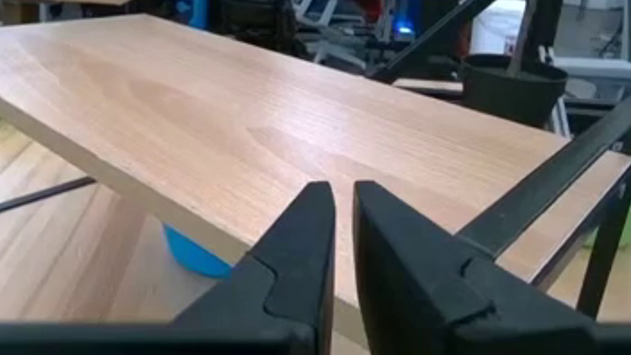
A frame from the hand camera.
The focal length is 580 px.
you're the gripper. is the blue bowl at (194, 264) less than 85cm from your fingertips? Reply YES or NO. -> YES
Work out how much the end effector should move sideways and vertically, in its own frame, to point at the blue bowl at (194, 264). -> 8.6cm left, then 20.3cm down
